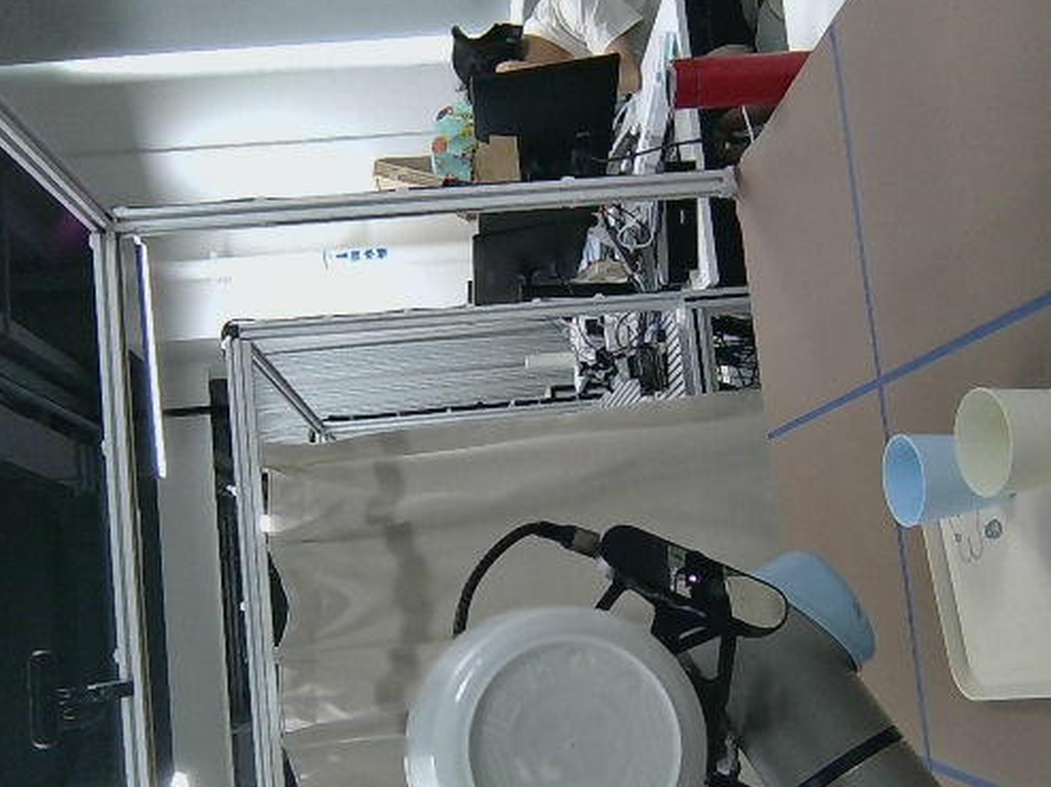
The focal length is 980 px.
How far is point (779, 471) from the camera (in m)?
1.400
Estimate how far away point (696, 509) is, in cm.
200.9
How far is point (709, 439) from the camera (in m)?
2.019
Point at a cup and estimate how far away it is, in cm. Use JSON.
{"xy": [1024, 439], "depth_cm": 65.0}
